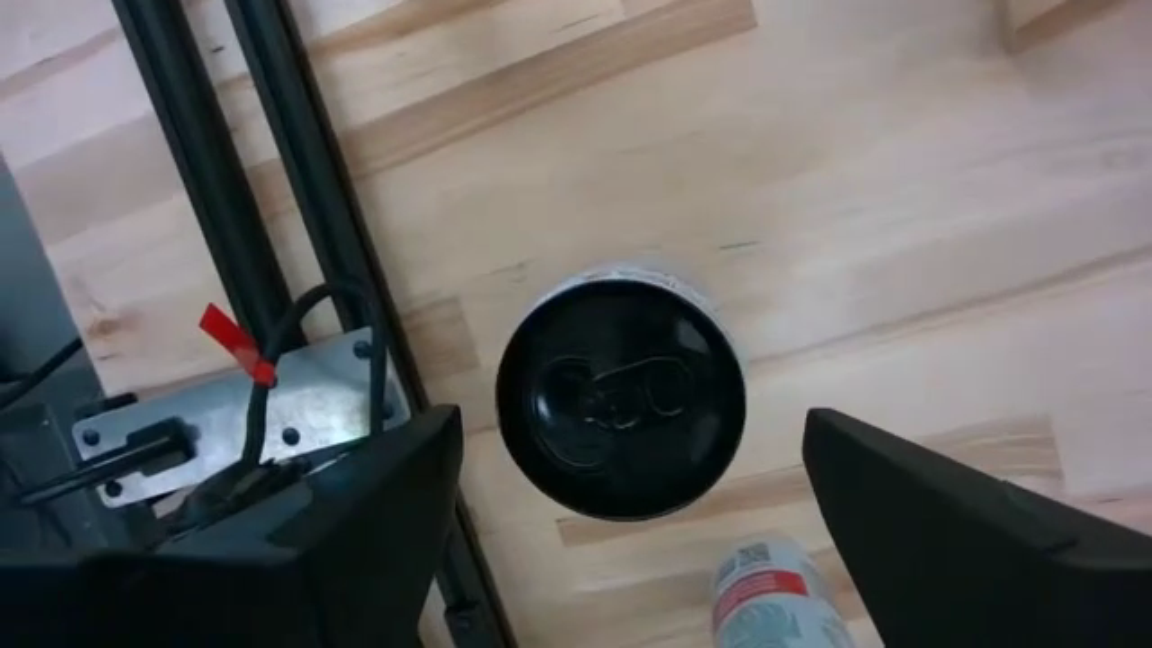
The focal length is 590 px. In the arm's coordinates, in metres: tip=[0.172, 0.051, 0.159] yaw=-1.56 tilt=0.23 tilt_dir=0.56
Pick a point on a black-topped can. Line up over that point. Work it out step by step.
Black-topped can: at (621, 405)
Where the gripper would land: (638, 405)
Error right in the picture ≈ -0.004 m
Error up in the picture ≈ 0.000 m
Picture right, in the arm's axes = (cos(yaw), sin(yaw)) = (cos(-1.56), sin(-1.56)) = (0.011, -1.000)
Picture up, in the arm's axes = (-sin(yaw), cos(yaw)) = (1.000, 0.011)
Move = error right * picture right + error up * picture up = -0.004 * (0.011, -1.000) + 0.000 * (1.000, 0.011) = (0.000, 0.004) m
New position = tip + move = (0.172, 0.051) + (0.000, 0.004) = (0.172, 0.055) m
Length of the move = sqrt(0.000^2 + 0.004^2) = 0.004 m
Lined up already (within 0.02 m)? 0.004 < 0.02, so yes
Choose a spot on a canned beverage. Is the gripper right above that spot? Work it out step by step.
Canned beverage: at (774, 612)
Where the gripper would land: (638, 405)
Error right in the picture ≈ 0.052 m
Error up in the picture ≈ -0.112 m
Picture right, in the arm's axes = (cos(yaw), sin(yaw)) = (cos(-1.56), sin(-1.56)) = (0.011, -1.000)
Picture up, in the arm's axes = (-sin(yaw), cos(yaw)) = (1.000, 0.011)
Move = error right * picture right + error up * picture up = 0.052 * (0.011, -1.000) + (-0.112) * (1.000, 0.011) = (-0.111, -0.053) m
New position = tip + move = (0.172, 0.051) + (-0.111, -0.053) = (0.061, -0.002) m
Length of the move = sqrt((-0.111)^2 + (-0.053)^2) = 0.123 m
Lined up (within 0.02 m)? 0.123 >= 0.02, so no
